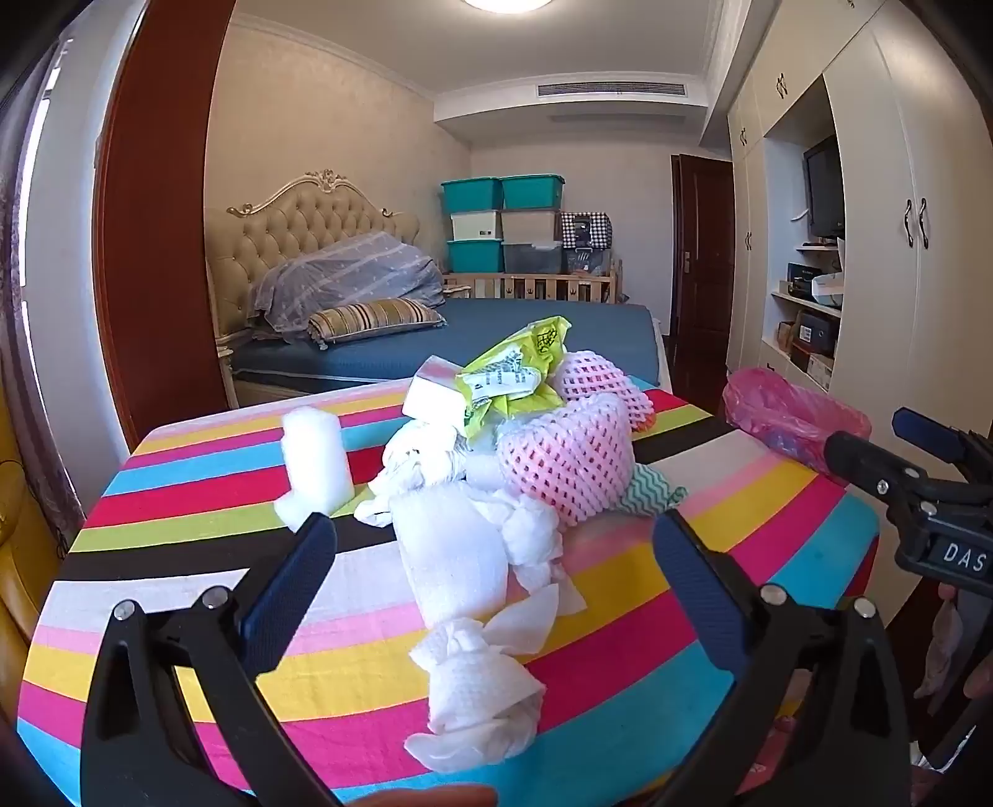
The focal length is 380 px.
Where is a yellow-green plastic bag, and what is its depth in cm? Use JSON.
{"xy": [504, 379], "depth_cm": 26.2}
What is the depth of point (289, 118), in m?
1.667
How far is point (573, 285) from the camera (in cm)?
331.9
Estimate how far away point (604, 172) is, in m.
3.508
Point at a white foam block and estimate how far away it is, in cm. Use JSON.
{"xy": [435, 401], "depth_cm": 30.1}
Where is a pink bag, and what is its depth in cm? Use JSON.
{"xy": [794, 421], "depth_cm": 34.8}
